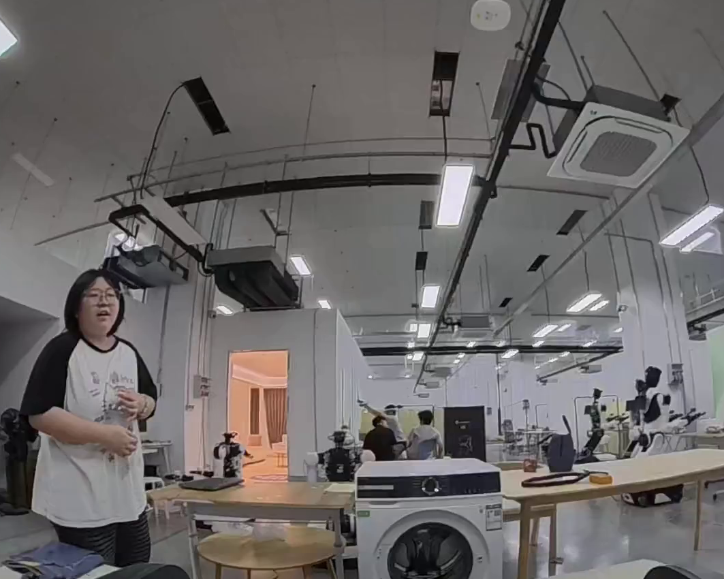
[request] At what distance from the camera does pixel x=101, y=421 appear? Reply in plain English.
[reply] The depth of pixel x=101, y=421 is 1.10m.
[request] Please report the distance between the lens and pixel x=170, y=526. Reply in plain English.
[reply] Pixel x=170, y=526 sits 3.21m from the camera.
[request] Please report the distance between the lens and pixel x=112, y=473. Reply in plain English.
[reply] The photo places pixel x=112, y=473 at a depth of 1.06m.
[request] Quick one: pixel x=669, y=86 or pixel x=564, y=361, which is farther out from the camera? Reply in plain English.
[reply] Between pixel x=669, y=86 and pixel x=564, y=361, the one that lies farther from the camera is pixel x=564, y=361.
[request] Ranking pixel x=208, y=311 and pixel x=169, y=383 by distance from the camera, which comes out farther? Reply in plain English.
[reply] For pixel x=208, y=311 versus pixel x=169, y=383, the deeper object is pixel x=208, y=311.
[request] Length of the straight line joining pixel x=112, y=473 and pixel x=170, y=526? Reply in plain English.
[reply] As the crow flies, pixel x=112, y=473 to pixel x=170, y=526 is 3.01m.
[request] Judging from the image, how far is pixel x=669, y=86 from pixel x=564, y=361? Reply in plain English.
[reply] The estimated distance from pixel x=564, y=361 to pixel x=669, y=86 is 6.25m.
